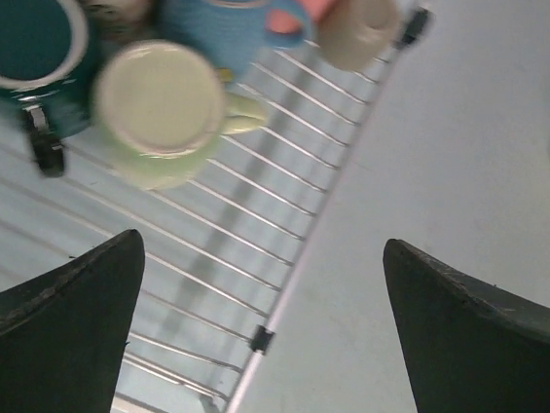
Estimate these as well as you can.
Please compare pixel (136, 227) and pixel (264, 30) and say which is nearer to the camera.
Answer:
Pixel (264, 30)
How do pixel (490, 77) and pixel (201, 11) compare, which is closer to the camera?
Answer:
Pixel (201, 11)
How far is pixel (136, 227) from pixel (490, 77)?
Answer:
43.1 cm
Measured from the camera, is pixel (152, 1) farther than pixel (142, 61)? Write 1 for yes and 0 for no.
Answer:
1
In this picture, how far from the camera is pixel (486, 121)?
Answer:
48.6 cm
